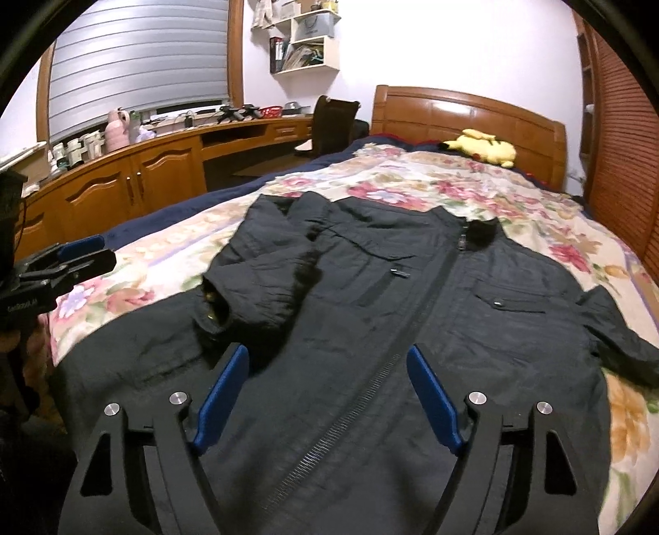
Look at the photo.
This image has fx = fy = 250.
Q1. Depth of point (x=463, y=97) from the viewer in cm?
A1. That's 117.7 centimeters.

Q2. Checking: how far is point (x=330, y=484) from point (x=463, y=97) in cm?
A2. My estimate is 188.6 centimeters.

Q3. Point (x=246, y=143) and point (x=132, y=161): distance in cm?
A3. My estimate is 66.9 centimeters.

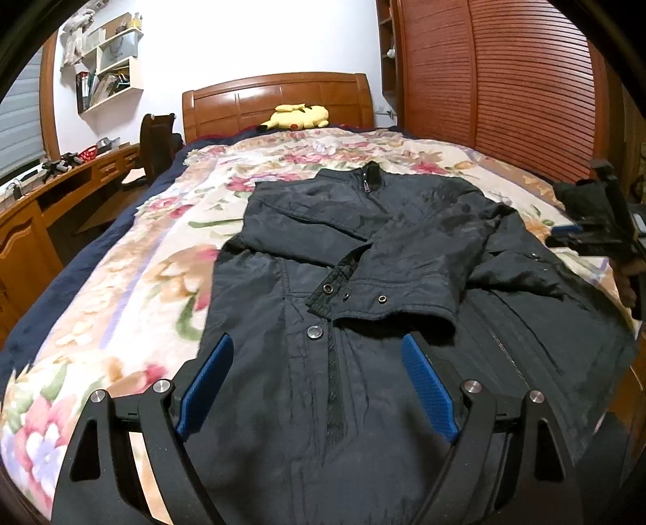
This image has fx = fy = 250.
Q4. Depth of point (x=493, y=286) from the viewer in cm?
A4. That's 21.7 centimeters.

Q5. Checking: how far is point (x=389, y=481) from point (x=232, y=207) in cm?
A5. My estimate is 49.4 centimeters.

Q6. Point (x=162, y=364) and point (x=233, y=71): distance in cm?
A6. My estimate is 188.9 centimeters.

